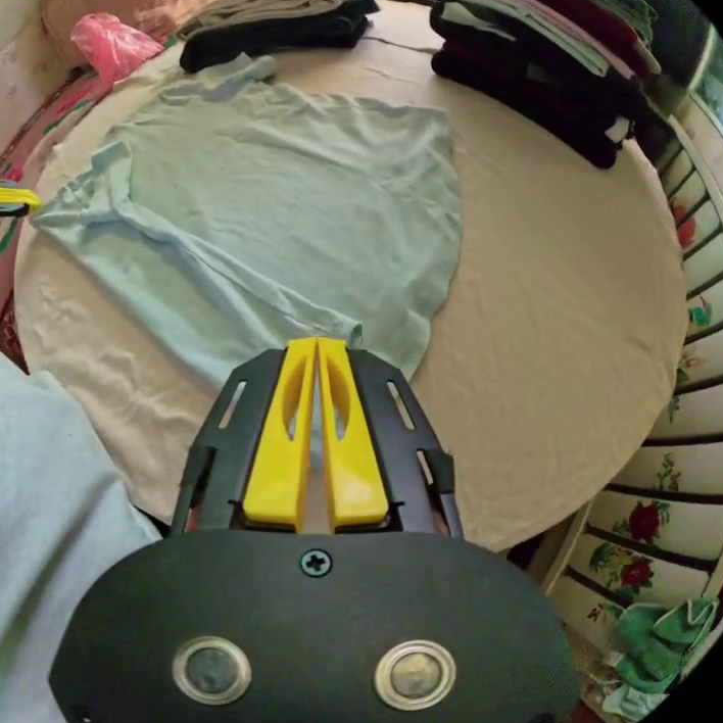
Q1. distance camera the spot at <429, 293>
Answer in mm. Just the number.
A1. 252

Q2. Report the depth value at the spot at <433, 316>. Answer in mm. Just the number.
A2. 253

Q3. Between the spot at <335, 109> and the spot at <393, 248>, which is further from where the shot was taken?
A3. spot at <335, 109>

Q4. Let me check the distance from the spot at <290, 187> to the spot at <433, 316>. Answer in mm. Just the number.
A4. 204

Q5. i need the depth for the spot at <437, 342>
Answer in mm. Just the number.
A5. 249

Q6. Distance of the spot at <429, 293> relative to the spot at <437, 342> (mm)? Just the number.
A6. 44

